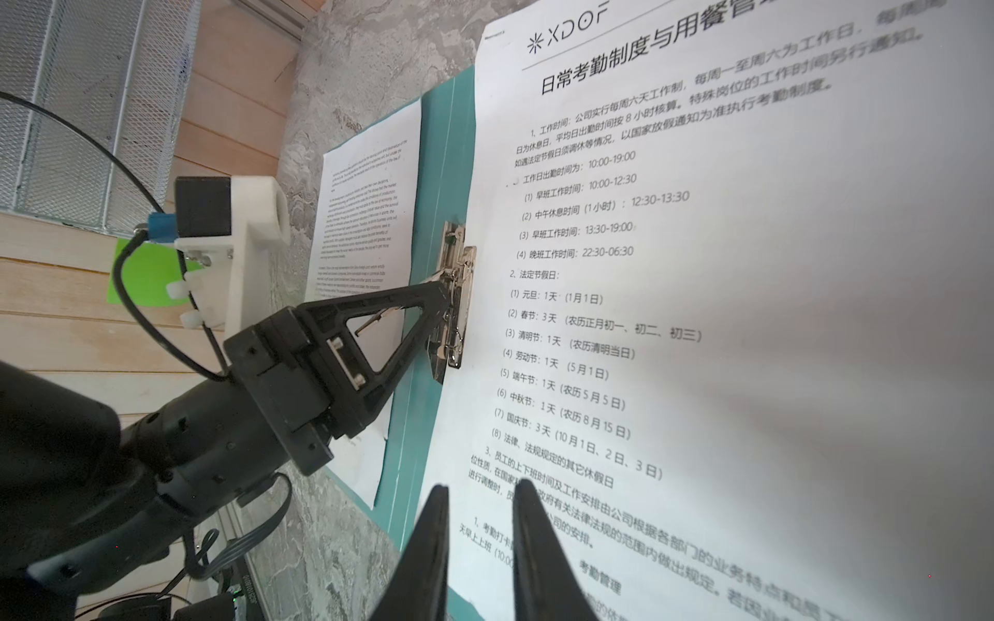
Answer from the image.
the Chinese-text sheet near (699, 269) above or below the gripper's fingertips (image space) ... above
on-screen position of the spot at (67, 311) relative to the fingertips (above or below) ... above
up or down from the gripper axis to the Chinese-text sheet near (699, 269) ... up
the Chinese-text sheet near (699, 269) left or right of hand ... right
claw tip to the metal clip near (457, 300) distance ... 13.0 centimetres
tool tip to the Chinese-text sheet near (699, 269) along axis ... 5.6 centimetres
